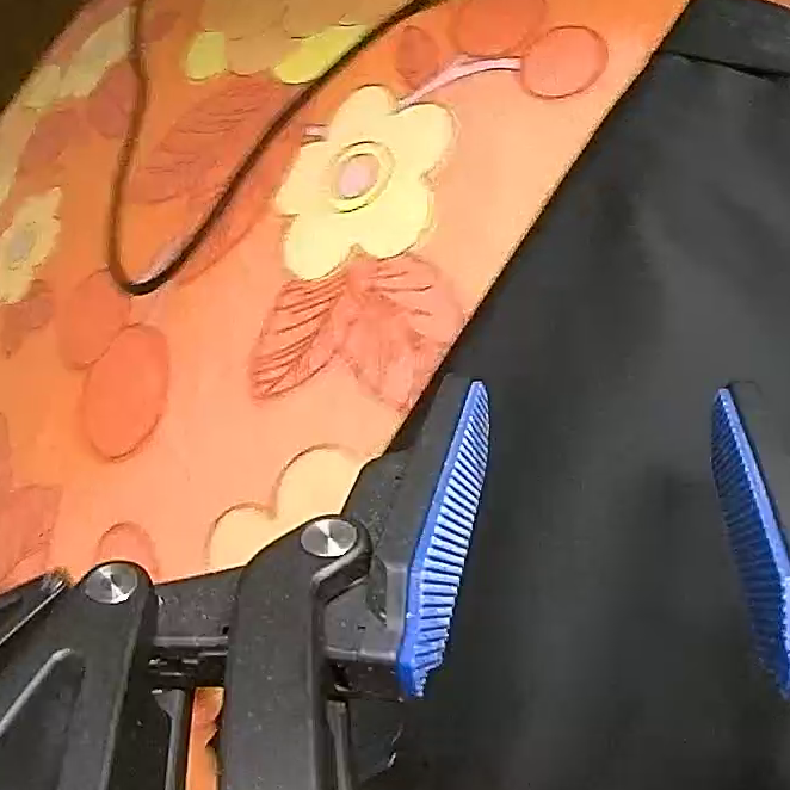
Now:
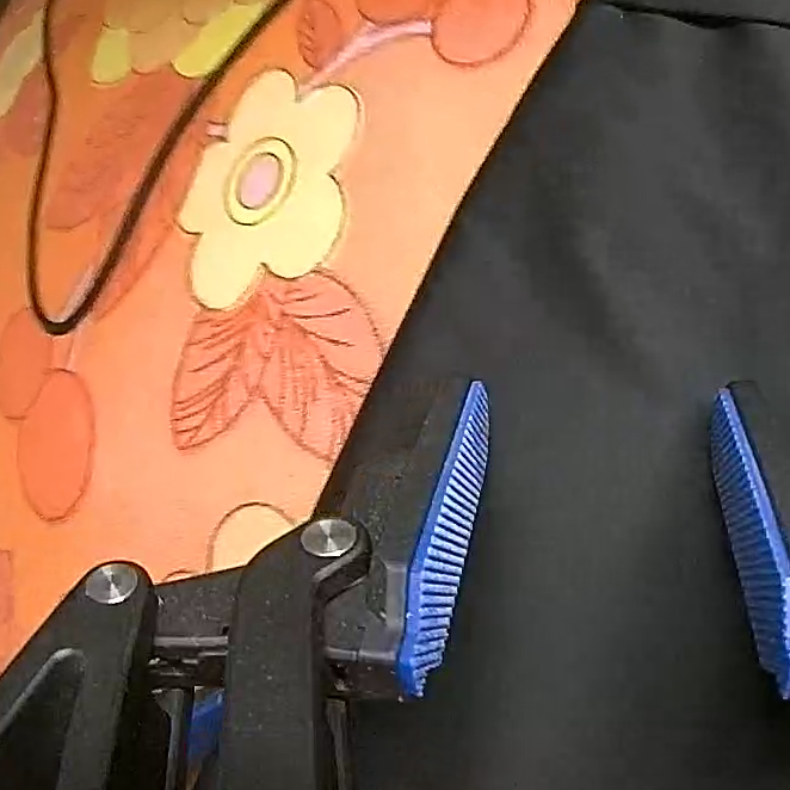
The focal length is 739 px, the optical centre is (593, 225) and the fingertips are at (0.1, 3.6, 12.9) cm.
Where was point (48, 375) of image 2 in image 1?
[122, 329]
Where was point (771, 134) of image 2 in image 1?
out of view
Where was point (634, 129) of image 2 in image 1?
[686, 155]
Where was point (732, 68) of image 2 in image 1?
[773, 109]
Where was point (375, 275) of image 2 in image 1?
[459, 261]
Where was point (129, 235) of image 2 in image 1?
[221, 213]
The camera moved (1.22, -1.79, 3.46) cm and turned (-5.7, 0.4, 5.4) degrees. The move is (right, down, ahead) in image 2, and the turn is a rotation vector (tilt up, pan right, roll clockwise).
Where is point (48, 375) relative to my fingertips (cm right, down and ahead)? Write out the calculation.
Same point in image 1: (122, 329)
Lens distortion: too large to triangulate
Estimated depth: about 18.7 cm
Right of the camera: about -17.6 cm
Down from the camera: about 4.8 cm
Offset = (right, down, depth) - fingertips = (-17.6, 4.8, 18.7) - (0.1, 3.6, 12.9) = (-17.7, 1.2, 5.8) cm
Between the fingers? no
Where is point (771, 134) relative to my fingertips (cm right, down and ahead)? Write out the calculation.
Same point in image 1: out of view, so can't triangulate
Estimated depth: about 13.5 cm
Right of the camera = (x - centre x) * depth / focal length = (771 - 593) * 13.5 / 739 = 3.3 cm
Down from the camera = (y - centre y) * depth / focal length = (134 - 225) * 13.5 / 739 = -1.7 cm
Offset = (right, down, depth) - fingertips = (3.3, -1.7, 13.5) - (0.1, 3.6, 12.9) = (3.2, -5.3, 0.6) cm
Between the fingers? no
